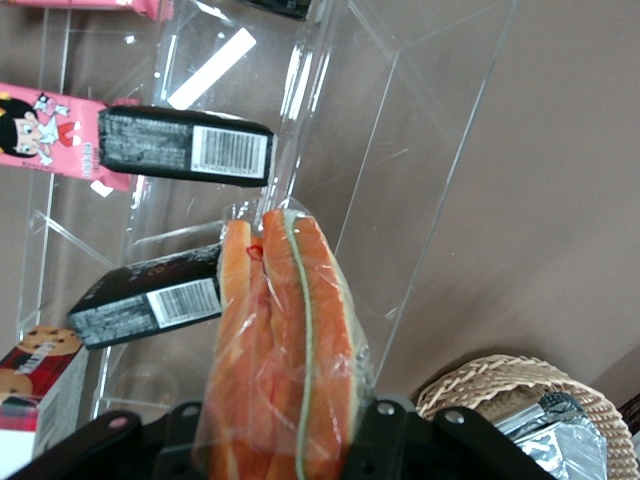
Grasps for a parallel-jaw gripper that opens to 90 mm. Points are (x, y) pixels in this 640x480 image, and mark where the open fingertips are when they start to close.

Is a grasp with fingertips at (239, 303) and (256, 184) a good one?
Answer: No

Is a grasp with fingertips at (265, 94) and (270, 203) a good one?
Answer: Yes

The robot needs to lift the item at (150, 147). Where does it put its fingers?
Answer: [[198, 195], [203, 90]]

